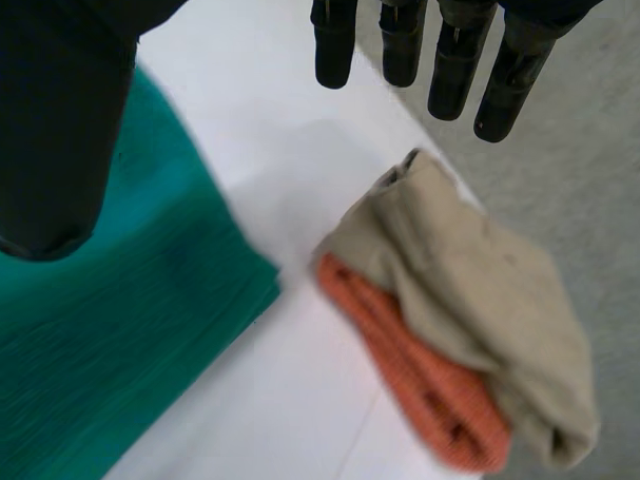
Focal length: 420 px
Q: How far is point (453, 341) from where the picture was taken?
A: around 292 mm
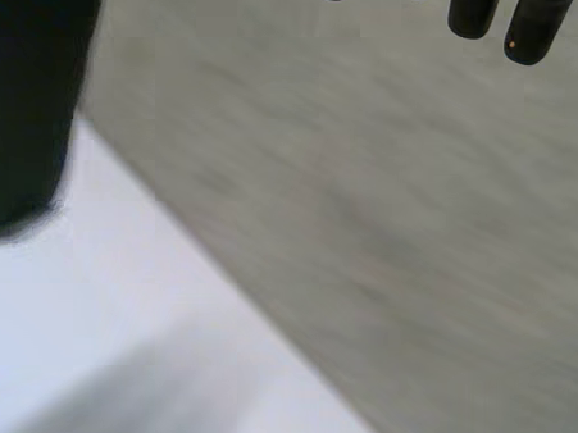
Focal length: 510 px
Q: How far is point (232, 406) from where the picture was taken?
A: around 424 mm
